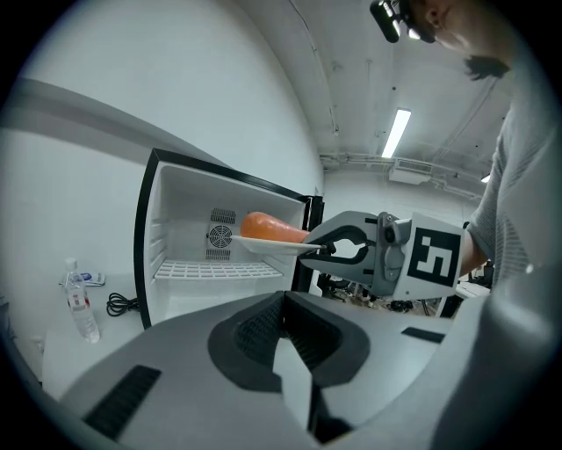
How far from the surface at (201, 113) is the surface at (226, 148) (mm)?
281 millimetres

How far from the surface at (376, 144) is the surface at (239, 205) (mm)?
3335 millimetres

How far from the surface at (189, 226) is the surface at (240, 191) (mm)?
235 millimetres

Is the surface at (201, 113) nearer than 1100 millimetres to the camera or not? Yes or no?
Yes

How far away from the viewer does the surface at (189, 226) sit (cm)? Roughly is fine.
40 centimetres

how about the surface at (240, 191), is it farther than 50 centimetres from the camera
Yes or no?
No

